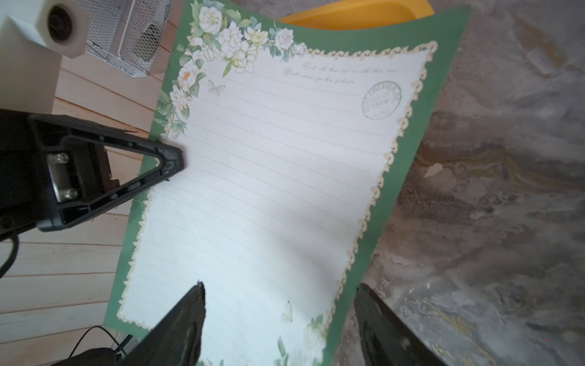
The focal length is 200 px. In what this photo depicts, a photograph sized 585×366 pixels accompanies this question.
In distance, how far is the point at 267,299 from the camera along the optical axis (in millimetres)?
142

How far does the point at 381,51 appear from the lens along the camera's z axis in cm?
12.0

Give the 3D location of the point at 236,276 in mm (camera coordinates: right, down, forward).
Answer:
(-32, 65, 149)

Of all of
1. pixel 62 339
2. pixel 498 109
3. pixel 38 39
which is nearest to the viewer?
pixel 38 39

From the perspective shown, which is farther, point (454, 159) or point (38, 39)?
point (454, 159)

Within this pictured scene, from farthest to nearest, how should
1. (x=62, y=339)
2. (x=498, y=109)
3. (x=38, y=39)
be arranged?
(x=62, y=339)
(x=498, y=109)
(x=38, y=39)

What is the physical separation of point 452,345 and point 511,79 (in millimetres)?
168

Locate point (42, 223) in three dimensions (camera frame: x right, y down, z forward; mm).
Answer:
(-140, 24, 120)

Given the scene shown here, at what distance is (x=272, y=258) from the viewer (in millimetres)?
141

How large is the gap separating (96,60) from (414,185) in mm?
570

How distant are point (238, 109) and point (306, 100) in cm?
5.0

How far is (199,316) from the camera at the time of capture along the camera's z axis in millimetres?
89

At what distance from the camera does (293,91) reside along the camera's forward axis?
14.2 cm

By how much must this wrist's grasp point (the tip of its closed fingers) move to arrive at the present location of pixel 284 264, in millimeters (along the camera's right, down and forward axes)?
(2, 2, 43)

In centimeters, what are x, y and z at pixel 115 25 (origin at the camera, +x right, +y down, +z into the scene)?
(-29.9, -26.0, 36.8)

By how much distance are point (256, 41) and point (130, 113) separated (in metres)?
0.452

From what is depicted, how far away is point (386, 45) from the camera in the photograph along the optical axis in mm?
119

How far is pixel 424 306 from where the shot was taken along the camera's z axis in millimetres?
142

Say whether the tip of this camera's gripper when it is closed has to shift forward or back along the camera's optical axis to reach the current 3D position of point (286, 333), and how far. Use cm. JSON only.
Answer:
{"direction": "forward", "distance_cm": 4.0}

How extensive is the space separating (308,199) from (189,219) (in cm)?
9.2

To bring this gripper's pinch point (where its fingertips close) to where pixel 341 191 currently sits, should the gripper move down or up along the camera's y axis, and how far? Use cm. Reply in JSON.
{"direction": "up", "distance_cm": 4.4}

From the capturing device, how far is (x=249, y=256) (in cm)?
14.6

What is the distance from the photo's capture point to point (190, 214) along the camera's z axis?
156 mm

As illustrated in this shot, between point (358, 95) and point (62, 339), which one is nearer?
point (358, 95)

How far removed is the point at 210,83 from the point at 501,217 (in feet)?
0.698

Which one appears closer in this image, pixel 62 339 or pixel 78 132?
pixel 78 132

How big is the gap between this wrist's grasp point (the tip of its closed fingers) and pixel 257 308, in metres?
0.062
